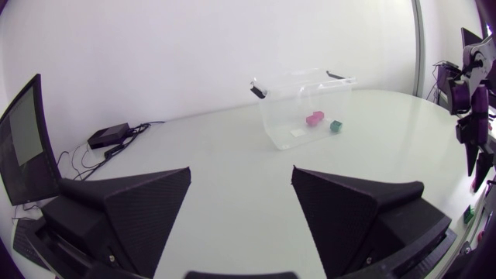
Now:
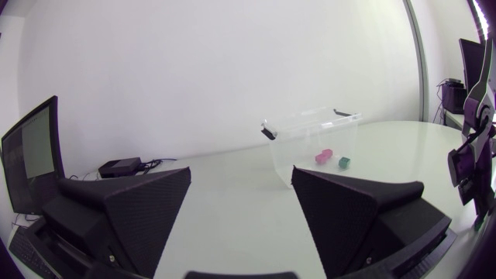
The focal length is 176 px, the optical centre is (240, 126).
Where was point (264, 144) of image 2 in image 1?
[254, 103]
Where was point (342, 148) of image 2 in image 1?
[334, 111]
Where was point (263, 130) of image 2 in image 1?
[253, 89]
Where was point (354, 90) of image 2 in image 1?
[348, 54]
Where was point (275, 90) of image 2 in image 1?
[266, 48]
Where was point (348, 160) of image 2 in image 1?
[340, 123]
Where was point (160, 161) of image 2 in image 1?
[148, 125]
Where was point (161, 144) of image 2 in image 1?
[149, 107]
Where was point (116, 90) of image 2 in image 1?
[101, 57]
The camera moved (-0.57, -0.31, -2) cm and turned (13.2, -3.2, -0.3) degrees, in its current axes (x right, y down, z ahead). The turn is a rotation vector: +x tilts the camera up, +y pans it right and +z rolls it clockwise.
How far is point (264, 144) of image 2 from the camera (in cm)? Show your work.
In image 1: (254, 103)
Lens distortion: small
Without the rotation = (254, 103) rotated by (-13.2, 3.2, 0.3) degrees = (264, 144)
Disparity in x = 264 - 264 = 0 px, too small to triangulate
Estimated depth ≈ 85.1 cm
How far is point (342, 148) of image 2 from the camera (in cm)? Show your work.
In image 1: (334, 111)
Lens distortion: too large to triangulate
Estimated depth ≈ 45.2 cm
